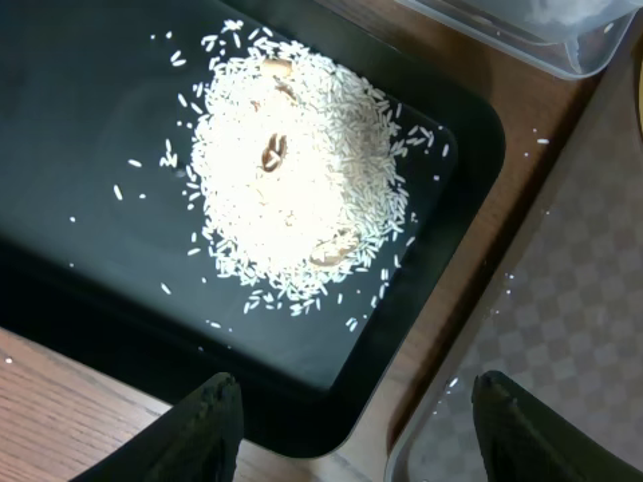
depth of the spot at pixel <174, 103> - 8.7in
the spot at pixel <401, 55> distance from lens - 7.1in
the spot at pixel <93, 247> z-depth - 9.2in
